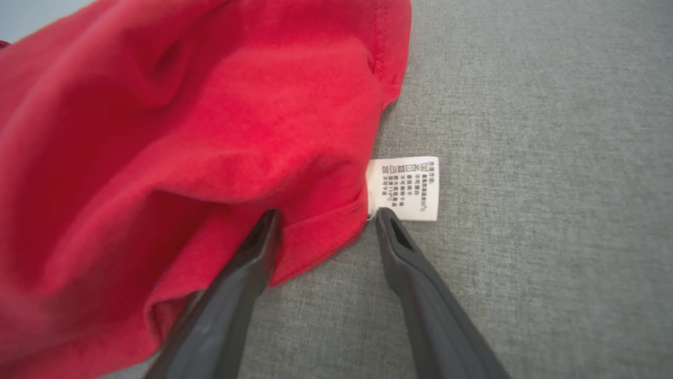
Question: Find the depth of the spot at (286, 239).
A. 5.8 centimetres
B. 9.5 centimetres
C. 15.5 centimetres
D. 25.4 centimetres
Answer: B

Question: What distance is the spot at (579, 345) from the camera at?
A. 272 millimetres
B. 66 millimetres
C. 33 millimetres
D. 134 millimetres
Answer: B

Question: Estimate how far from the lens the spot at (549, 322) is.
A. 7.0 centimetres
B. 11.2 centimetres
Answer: A

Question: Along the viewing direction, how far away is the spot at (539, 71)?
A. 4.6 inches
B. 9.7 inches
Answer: A

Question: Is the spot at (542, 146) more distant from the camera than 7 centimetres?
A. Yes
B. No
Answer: A

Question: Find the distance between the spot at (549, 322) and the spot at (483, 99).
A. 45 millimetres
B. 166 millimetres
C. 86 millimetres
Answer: C

